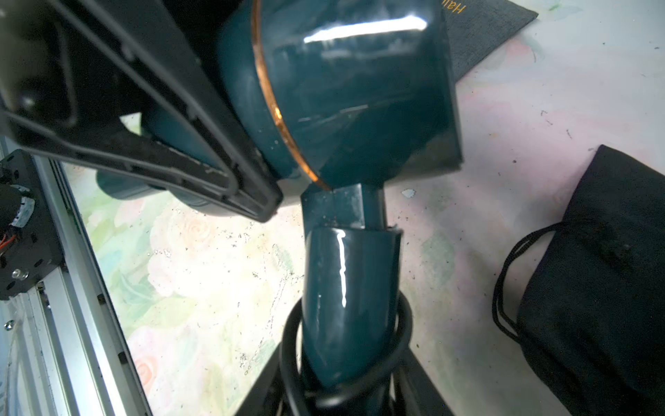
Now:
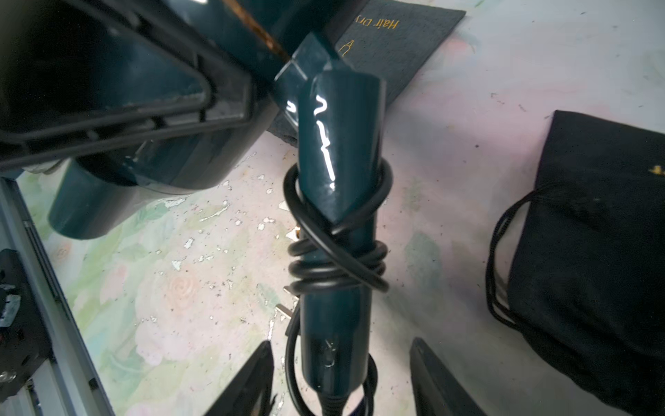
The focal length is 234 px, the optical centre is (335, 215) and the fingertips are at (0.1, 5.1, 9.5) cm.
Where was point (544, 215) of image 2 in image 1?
[569, 247]
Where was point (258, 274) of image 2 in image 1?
[276, 234]
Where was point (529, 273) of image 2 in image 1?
[544, 297]
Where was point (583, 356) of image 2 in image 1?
[579, 380]
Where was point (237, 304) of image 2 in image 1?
[251, 258]
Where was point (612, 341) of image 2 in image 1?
[611, 375]
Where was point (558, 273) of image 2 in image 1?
[573, 304]
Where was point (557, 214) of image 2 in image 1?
[582, 250]
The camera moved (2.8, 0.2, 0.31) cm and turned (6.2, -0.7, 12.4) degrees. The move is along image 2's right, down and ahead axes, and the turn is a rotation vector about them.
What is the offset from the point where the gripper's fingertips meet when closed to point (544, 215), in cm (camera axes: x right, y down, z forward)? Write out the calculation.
Same point in image 1: (569, 247)
Lens distortion: small
Without the rotation = (569, 247) rotated by (-6.2, 0.7, -12.4) degrees = (581, 221)
Disparity in x = 581 - 544 = 37 px
Pixels from centre = 581 - 335 = 246 px
Depth = (focal length * move right - pixels from centre * move ahead) / disparity = (234 * 2.8 - 246 * 0.31) / 37 = (655.2 - 76.26) / 37 = 578.94 / 37 = 15.6 cm
Right of the camera = (x - centre x) * depth / focal length = (544 - 335) * 15.6 / 234 = 13.9 cm
Down from the camera = (y - centre y) * depth / focal length = (215 - 215) * 15.6 / 234 = 0.0 cm
Offset = (right, down, depth) - fingertips = (13.9, 0.0, 15.6) - (0.1, 5.1, 9.5) = (13.8, -5.1, 6.1) cm
Is that point where the fingertips would close? no
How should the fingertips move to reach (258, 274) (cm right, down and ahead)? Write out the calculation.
Same point in image 1: (276, 234)
Lens distortion: small
Without the rotation = (276, 234) rotated by (-6.2, 0.7, -12.4) degrees = (286, 272)
Disparity in x = 286 - 258 = 28 px
Pixels from centre = 286 - 335 = -49 px
Depth = (focal length * move right - pixels from centre * move ahead) / disparity = (234 * 2.8 - (-49) * 0.31) / 28 = (655.2 - (-15.19)) / 28 = 670.39 / 28 = 23.9 cm
Right of the camera: about -7.8 cm
Down from the camera: about 5.6 cm
Offset = (right, down, depth) - fingertips = (-7.8, 5.6, 23.9) - (0.1, 5.1, 9.5) = (-7.9, 0.5, 14.4) cm
Is that point where the fingertips would close? no
